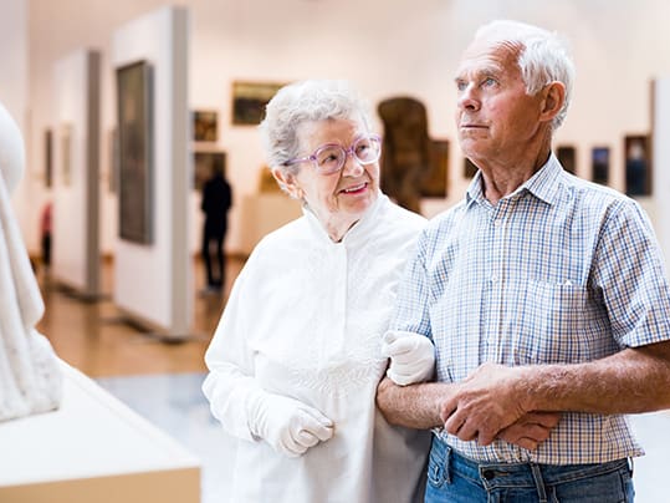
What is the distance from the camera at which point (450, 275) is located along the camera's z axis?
286 cm

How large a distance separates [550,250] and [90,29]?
2276cm

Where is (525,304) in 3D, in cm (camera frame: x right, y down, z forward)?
(46, 13, 266)

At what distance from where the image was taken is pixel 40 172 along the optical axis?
24.8 metres

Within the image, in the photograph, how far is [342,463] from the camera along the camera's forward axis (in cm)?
301

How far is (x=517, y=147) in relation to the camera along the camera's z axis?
273 cm

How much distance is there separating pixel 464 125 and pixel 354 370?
2.47ft

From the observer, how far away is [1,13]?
17618mm

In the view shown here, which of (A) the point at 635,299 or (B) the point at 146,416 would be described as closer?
(A) the point at 635,299

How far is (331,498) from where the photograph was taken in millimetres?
3035

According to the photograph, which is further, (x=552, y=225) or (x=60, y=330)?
(x=60, y=330)

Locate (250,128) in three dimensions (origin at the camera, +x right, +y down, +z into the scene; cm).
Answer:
(-198, -287, 2567)

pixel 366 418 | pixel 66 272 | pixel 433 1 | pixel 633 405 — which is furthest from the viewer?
pixel 433 1

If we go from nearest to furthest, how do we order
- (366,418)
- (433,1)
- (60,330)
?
(366,418) < (60,330) < (433,1)

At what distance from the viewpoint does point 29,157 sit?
24050mm

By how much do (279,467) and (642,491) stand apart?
4473mm

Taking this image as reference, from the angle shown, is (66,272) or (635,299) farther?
(66,272)

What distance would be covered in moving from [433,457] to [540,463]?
36cm

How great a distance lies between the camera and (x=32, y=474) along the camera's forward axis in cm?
182

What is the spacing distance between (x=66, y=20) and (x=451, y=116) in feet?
28.4

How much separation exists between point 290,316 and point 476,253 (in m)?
0.64

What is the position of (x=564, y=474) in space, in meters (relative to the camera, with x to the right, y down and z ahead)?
(0.55, 0.54, 2.63)

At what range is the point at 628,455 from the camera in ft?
8.70
